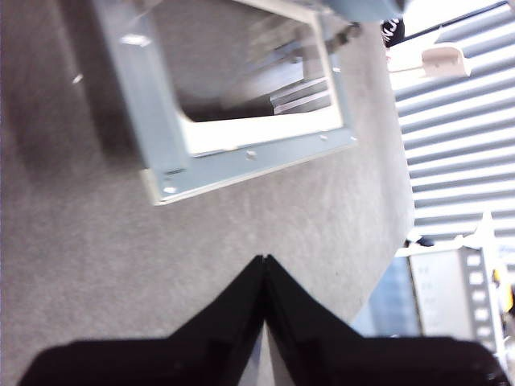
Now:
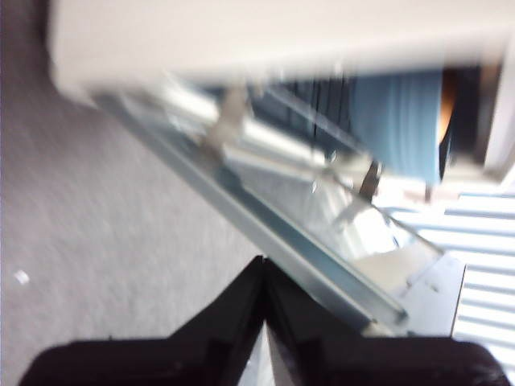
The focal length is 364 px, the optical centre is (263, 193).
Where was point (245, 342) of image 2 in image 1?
on the gripper
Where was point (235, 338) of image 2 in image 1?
on the gripper
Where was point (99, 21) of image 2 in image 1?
out of view
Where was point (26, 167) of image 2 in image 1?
out of view
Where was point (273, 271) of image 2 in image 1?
on the gripper
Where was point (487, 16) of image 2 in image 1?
out of view
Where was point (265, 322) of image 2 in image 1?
on the gripper
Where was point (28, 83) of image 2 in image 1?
out of view
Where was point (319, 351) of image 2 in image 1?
on the gripper
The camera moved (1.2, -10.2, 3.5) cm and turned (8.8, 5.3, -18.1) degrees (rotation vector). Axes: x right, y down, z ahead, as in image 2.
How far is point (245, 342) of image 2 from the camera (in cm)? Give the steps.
Match in image 1: it moves with the camera, so can't triangulate
Depth by eye ≈ 8.7 cm
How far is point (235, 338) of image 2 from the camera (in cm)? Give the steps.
Match in image 1: it moves with the camera, so can't triangulate
Depth by eye ≈ 7.8 cm
